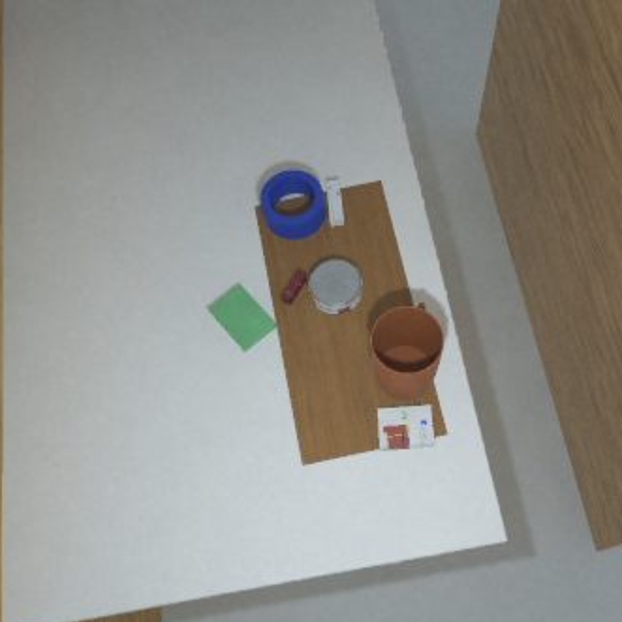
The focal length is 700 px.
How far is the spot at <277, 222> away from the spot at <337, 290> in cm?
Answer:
15.2
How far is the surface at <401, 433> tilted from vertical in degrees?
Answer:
90
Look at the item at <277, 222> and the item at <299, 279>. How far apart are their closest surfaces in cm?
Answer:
6.6
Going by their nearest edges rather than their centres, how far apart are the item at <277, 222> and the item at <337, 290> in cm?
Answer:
7.0
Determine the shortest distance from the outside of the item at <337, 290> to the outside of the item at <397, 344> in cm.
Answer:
8.6
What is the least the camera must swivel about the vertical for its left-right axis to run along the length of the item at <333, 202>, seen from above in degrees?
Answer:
86
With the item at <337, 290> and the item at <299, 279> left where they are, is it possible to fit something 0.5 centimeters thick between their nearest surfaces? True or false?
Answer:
true
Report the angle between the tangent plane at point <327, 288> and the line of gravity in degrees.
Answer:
90
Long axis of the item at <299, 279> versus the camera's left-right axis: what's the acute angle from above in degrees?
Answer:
60
